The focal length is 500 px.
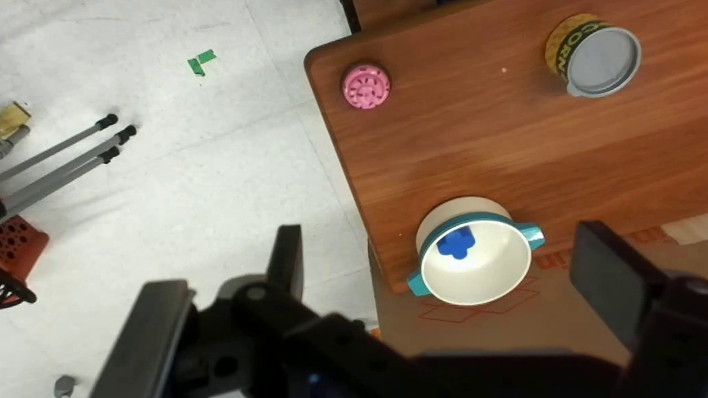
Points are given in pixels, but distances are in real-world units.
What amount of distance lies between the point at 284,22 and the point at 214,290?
3.017ft

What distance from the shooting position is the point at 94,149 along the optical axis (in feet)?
3.89

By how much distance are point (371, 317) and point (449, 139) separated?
132.2 centimetres

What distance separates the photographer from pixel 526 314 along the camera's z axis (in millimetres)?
613

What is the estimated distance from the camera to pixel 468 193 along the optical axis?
0.60 metres

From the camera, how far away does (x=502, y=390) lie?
0.09 m

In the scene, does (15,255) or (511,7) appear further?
(15,255)

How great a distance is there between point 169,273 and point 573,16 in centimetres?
145.2

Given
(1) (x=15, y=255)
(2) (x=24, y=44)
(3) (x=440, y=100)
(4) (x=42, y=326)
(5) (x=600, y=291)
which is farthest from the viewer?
(4) (x=42, y=326)

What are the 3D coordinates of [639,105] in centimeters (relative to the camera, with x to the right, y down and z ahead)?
(31.4, -10.3, 54.9)

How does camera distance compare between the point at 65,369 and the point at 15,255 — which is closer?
the point at 15,255

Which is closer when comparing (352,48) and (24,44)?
(352,48)

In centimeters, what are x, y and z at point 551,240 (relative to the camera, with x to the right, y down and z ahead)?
(25.5, 5.3, 65.0)

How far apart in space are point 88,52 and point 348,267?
38.13 inches

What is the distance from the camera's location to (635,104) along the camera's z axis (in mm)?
547

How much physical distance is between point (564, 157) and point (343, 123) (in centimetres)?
26.0

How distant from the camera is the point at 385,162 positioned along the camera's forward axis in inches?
22.26

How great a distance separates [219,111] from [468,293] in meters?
0.92

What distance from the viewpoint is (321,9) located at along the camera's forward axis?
3.895 ft

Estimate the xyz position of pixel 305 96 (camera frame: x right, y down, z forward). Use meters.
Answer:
(-0.127, -0.272, 1.309)

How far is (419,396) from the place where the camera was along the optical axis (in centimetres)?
7.6

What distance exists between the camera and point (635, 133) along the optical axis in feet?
1.86

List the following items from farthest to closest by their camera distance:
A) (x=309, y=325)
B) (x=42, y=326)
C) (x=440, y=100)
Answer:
(x=42, y=326), (x=440, y=100), (x=309, y=325)
